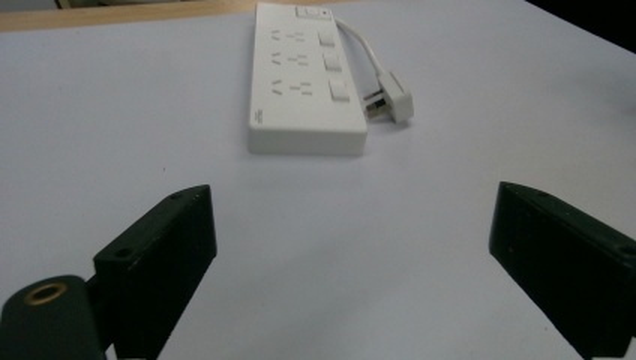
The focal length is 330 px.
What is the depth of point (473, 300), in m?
0.183
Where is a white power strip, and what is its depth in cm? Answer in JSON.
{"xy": [308, 120], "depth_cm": 23.3}
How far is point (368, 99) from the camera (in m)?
0.279
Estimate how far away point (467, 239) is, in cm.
21.1
